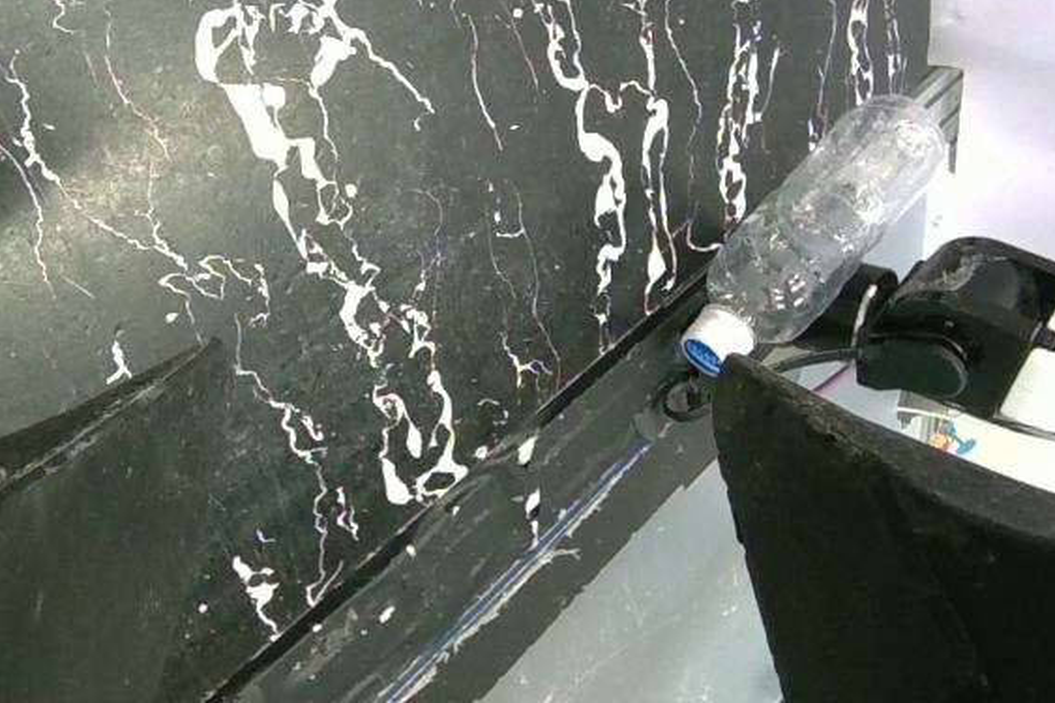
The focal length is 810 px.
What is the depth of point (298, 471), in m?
0.290
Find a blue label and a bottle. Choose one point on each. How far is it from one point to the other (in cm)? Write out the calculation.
Blue label: at (699, 355), depth ≈ 42.4 cm
Bottle: at (787, 261), depth ≈ 42.3 cm
Offset across the image ≈ 6.7 cm
Depth offset = 42.4 - 42.3 = 0.1 cm
Distance = sqrt(offset across the image^2 + depth offset^2) = sqrt(6.7^2 + 0.1^2) = 6.7 cm
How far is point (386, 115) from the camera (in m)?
0.279
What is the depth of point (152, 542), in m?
0.114
